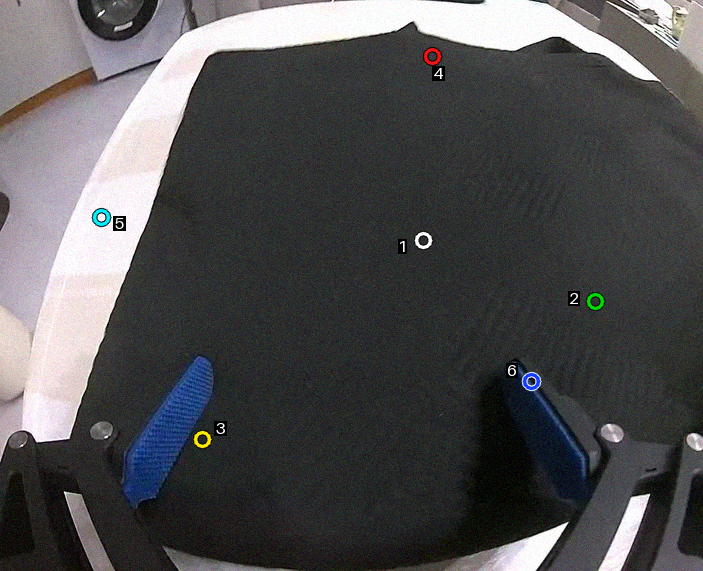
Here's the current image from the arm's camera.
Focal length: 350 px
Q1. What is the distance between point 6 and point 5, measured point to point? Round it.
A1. 24 centimetres

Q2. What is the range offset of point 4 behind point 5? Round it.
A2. 6 centimetres

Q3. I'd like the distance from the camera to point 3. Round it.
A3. 11 centimetres

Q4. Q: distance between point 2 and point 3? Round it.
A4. 17 centimetres

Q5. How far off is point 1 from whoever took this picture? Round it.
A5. 15 centimetres

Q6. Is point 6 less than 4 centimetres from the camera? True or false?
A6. False

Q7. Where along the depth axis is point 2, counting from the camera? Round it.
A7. 13 centimetres

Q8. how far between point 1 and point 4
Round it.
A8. 19 centimetres

